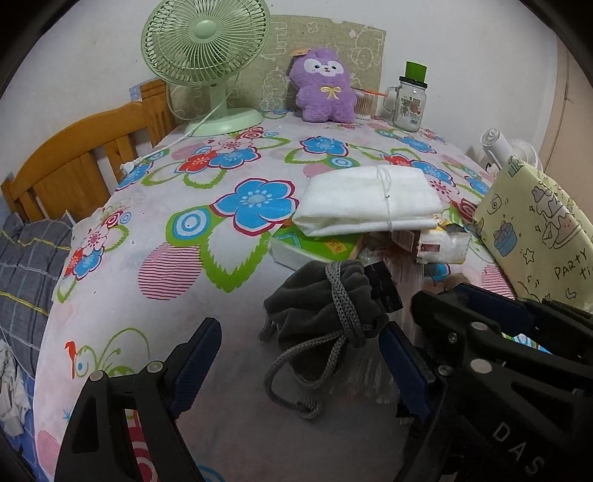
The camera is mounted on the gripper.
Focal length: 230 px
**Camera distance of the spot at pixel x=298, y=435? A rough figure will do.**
90 millimetres

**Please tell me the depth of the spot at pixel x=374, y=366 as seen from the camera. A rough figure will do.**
116 millimetres

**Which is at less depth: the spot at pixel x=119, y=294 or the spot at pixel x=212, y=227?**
the spot at pixel x=119, y=294

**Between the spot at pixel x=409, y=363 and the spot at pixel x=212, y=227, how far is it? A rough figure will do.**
179 millimetres

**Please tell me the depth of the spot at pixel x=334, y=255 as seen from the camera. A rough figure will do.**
141 millimetres

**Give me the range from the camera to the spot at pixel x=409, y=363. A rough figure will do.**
74 millimetres

